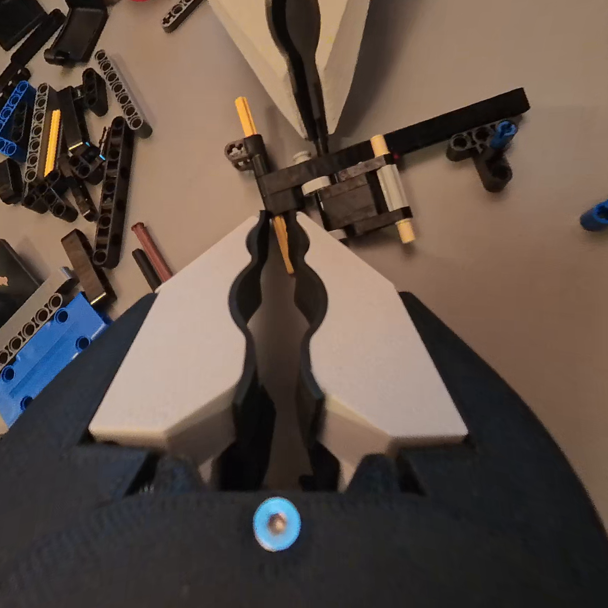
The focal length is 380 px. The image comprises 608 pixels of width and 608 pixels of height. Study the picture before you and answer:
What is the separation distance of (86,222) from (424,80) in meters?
0.160

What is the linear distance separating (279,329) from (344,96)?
3.46 inches

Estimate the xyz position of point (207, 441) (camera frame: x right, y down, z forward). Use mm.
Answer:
(-18, 24, 71)

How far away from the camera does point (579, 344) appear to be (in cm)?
13.0

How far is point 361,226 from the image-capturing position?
136mm

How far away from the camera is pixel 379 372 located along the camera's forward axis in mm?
77

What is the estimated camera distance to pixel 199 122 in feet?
0.538

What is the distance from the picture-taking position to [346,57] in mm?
118

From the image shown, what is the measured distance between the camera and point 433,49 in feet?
0.490

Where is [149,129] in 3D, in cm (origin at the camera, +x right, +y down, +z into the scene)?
(-7.3, -8.3, 16.5)

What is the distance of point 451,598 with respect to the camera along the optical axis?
4.9cm

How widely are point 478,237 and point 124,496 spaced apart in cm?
13.1

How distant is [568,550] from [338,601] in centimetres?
3.2

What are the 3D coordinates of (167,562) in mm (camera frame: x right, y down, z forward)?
(-17, 30, 49)

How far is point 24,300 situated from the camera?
162 millimetres

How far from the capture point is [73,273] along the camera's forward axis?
0.161 metres
